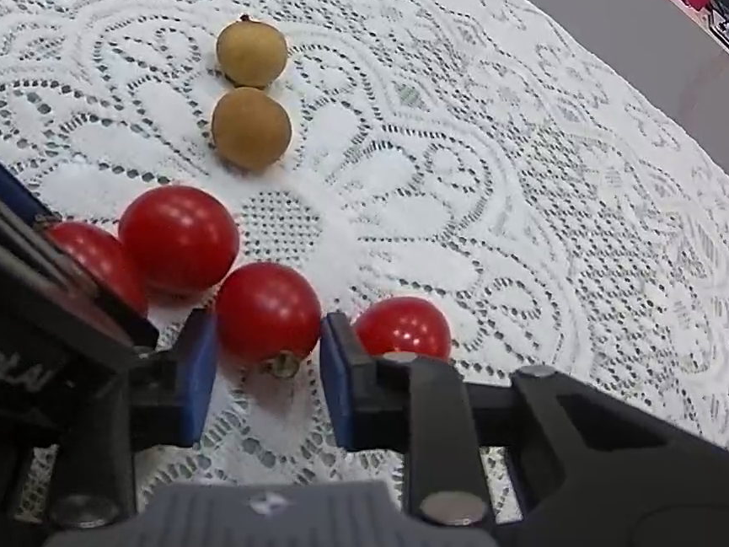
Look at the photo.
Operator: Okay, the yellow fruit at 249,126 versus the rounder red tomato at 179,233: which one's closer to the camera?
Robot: The rounder red tomato
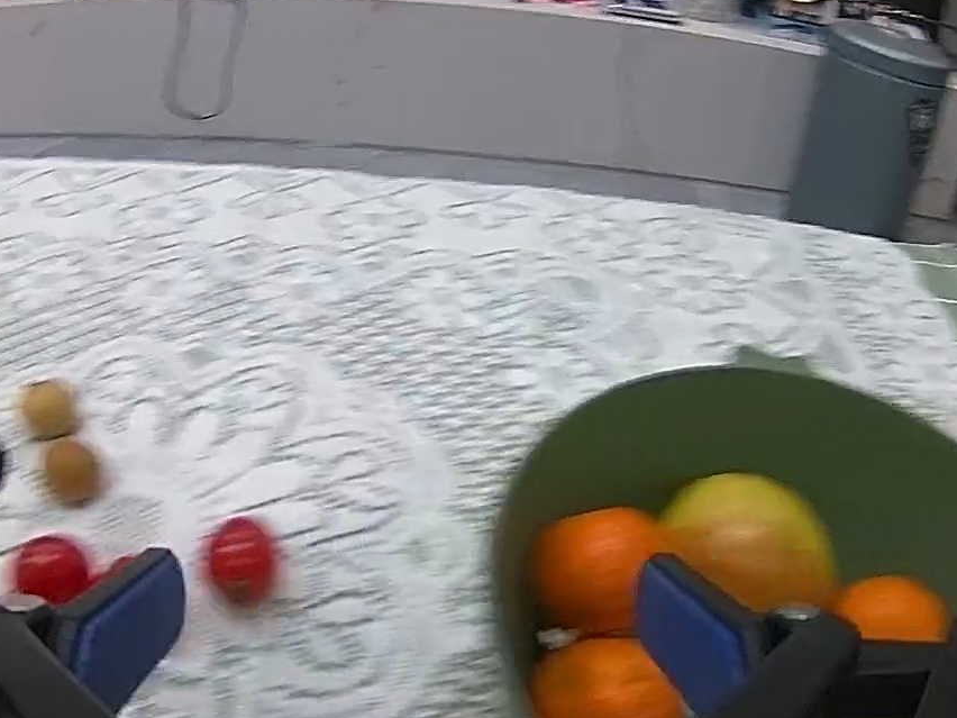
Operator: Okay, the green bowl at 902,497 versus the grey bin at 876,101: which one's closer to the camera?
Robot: The green bowl
